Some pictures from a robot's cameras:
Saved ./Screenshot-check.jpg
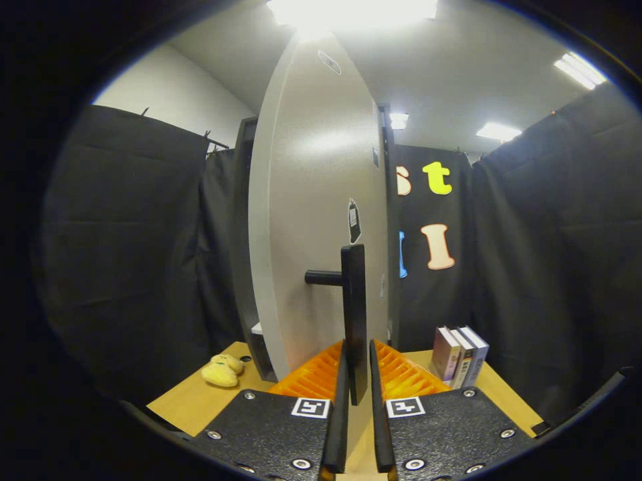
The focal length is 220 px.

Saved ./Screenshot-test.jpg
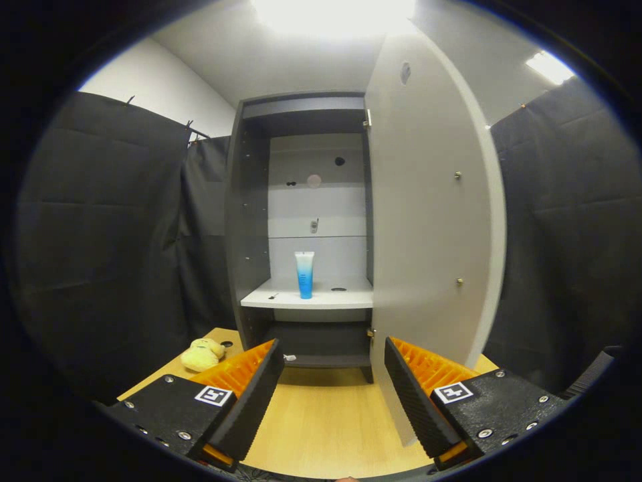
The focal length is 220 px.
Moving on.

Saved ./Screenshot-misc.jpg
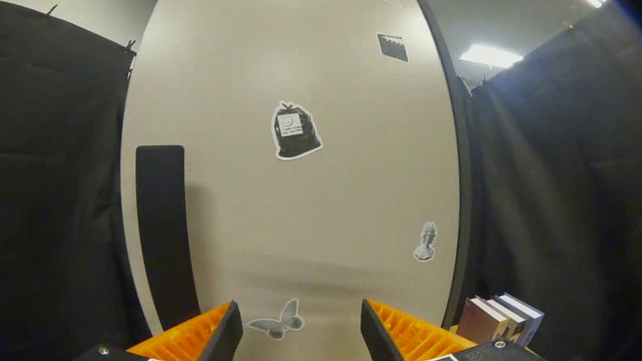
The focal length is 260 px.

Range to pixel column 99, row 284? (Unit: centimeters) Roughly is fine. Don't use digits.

sixty-two centimetres

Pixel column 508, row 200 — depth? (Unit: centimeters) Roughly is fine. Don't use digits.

ninety-five centimetres

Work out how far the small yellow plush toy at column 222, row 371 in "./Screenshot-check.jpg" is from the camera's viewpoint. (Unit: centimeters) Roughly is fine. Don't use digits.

fifty-seven centimetres

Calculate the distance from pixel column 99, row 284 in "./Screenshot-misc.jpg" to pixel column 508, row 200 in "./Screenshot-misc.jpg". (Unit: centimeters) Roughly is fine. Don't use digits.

one hundred sixty-nine centimetres

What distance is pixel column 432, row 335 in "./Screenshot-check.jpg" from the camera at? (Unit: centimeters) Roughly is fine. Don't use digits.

one hundred three centimetres

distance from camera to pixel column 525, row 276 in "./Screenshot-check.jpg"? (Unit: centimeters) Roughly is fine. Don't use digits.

sixty-six centimetres

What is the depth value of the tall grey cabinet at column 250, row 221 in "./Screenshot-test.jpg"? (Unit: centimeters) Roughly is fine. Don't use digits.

sixty-one centimetres

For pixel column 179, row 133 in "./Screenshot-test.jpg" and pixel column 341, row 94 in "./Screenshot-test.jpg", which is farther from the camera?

pixel column 179, row 133 in "./Screenshot-test.jpg"

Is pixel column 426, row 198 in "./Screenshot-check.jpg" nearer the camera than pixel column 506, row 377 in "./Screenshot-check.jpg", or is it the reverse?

pixel column 506, row 377 in "./Screenshot-check.jpg"

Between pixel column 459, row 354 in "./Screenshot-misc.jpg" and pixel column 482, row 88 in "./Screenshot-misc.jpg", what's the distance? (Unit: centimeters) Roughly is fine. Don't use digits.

one hundred fifty-nine centimetres

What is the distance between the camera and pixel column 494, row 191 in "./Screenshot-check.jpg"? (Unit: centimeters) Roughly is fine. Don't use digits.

ninety-five centimetres

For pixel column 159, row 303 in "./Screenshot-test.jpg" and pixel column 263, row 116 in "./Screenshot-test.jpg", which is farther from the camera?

pixel column 159, row 303 in "./Screenshot-test.jpg"

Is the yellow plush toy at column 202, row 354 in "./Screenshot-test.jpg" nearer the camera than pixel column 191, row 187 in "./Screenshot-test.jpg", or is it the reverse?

the yellow plush toy at column 202, row 354 in "./Screenshot-test.jpg"

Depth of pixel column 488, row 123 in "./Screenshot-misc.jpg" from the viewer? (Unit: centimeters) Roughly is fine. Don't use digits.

one hundred sixteen centimetres

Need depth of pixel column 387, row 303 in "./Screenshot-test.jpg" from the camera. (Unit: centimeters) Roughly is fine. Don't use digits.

thirty-six centimetres

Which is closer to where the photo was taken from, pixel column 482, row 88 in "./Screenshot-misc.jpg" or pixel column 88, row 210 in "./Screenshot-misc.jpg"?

pixel column 88, row 210 in "./Screenshot-misc.jpg"

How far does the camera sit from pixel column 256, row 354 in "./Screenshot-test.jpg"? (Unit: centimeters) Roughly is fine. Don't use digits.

twelve centimetres

